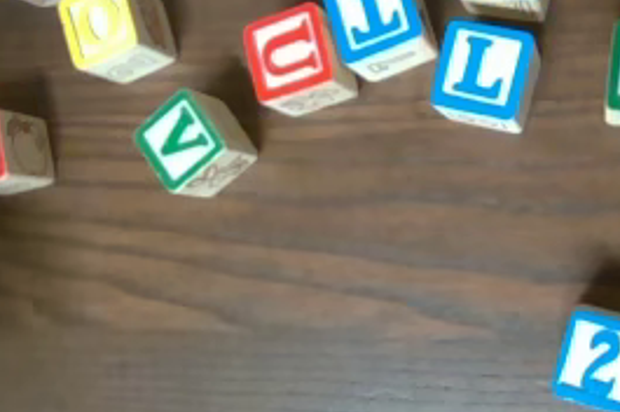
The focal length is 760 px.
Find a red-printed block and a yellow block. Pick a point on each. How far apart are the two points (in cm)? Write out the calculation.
Red-printed block: pixel (300, 76), depth: about 27.3 cm
Yellow block: pixel (97, 17), depth: about 29.4 cm
Gap across the image: about 8.7 cm
Depth gap = 29.4 - 27.3 = 2.1 cm
Straight-line distance = sqrt(gap across the image^2 + depth gap^2) = sqrt(8.7^2 + 2.1^2) = 8.9 cm
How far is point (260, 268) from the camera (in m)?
0.31
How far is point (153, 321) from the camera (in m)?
0.33
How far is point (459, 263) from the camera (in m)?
0.29
